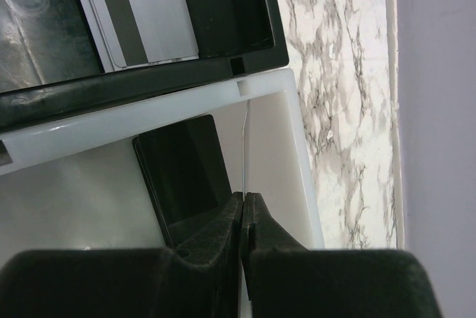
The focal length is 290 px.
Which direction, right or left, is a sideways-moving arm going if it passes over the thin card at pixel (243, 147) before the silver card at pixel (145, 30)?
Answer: Left
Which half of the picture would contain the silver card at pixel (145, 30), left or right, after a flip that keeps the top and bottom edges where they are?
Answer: Right
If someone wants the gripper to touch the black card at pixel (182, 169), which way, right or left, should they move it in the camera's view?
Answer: Left
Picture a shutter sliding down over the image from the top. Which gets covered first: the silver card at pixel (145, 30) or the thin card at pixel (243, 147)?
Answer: The silver card
